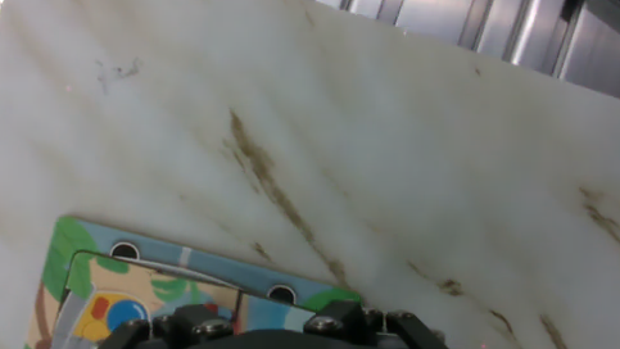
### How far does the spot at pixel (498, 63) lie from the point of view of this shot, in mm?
277mm.

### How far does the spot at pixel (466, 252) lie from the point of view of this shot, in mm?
280mm.

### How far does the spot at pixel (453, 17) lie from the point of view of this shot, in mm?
278mm.

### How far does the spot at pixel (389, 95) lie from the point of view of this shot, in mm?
276mm.

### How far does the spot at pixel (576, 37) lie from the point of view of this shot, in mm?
279mm.

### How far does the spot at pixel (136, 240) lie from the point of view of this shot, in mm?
271mm.

